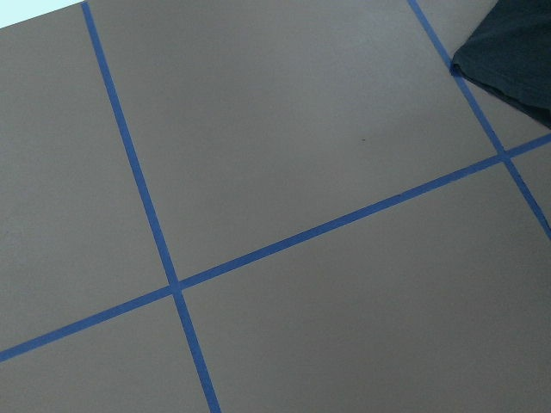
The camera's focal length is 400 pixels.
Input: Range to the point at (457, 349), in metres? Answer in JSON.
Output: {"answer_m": 0.409}
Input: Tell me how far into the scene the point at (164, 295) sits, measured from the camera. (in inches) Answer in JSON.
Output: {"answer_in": 16.7}
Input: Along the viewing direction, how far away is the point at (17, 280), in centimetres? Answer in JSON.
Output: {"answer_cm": 42.9}
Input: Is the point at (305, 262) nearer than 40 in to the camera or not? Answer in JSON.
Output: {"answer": true}
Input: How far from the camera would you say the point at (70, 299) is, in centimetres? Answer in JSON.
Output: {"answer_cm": 42.4}
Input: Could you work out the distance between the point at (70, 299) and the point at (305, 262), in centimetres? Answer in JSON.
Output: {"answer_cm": 25.3}
